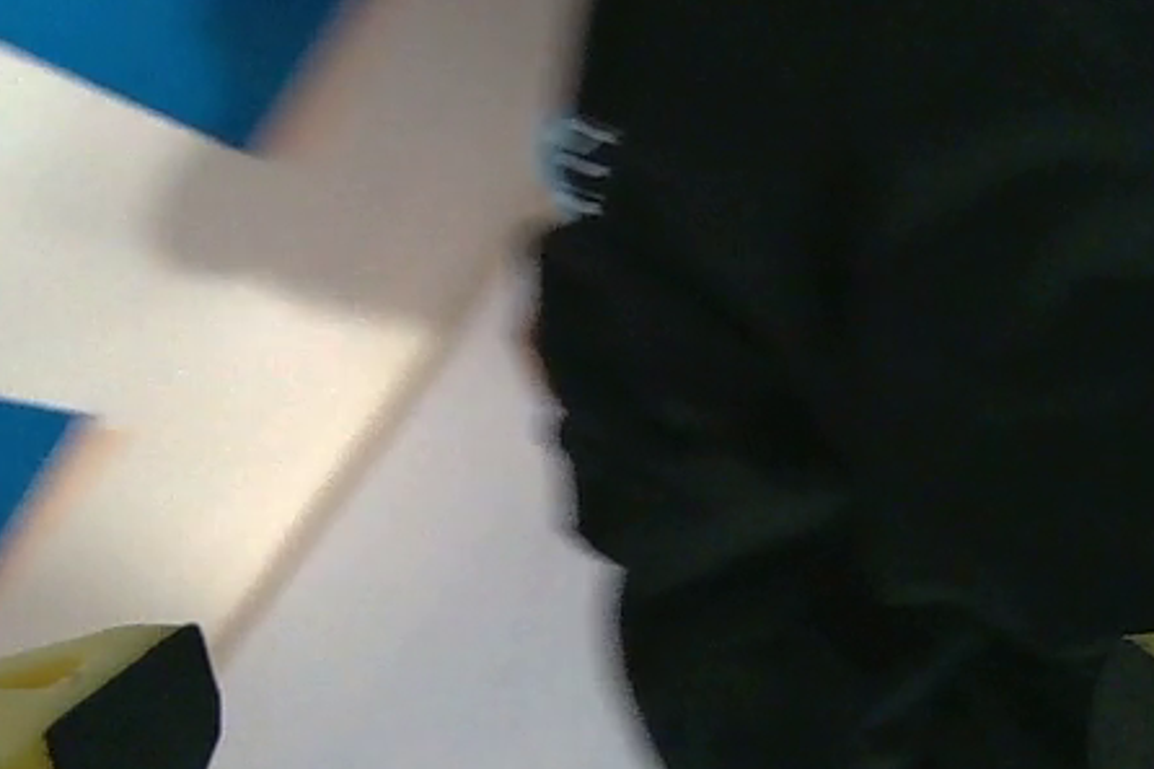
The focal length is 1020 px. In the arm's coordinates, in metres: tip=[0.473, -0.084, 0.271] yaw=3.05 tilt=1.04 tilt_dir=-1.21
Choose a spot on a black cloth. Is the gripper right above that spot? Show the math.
Black cloth: at (1002, 322)
Going straight down, the gripper lands at: (1068, 729)
Offset right in the image: about 0.009 m (measured parallel to the ground, though from here the point appears left of the landing spot)
Offset up in the image: about 0.070 m
Image right, in the arm's axes = (cos(yaw), sin(yaw)) = (cos(3.05), sin(3.05)) = (-0.996, 0.091)
Image up, in the arm's axes = (-sin(yaw), cos(yaw)) = (-0.091, -0.996)
Move = offset right * image right + offset up * image up = 0.009 * (-0.996, 0.091) + 0.070 * (-0.091, -0.996) = (-0.015, -0.069) m
New position = tip + move = (0.473, -0.084) + (-0.015, -0.069) = (0.458, -0.153) m
Length of the move = sqrt((-0.015)^2 + (-0.069)^2) = 0.071 m
Lined up (within 0.02 m)? 0.071 >= 0.02, so no
